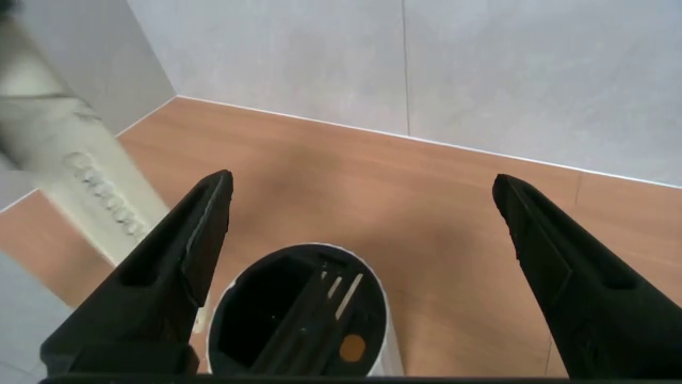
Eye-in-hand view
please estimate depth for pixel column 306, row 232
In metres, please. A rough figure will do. 0.61 metres
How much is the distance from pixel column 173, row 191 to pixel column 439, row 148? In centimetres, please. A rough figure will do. 58 centimetres
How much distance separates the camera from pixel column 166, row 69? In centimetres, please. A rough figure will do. 105 centimetres
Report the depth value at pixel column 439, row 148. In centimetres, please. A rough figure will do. 70 centimetres
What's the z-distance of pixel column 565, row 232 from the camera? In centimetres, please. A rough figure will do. 9 centimetres
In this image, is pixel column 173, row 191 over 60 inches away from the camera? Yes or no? No
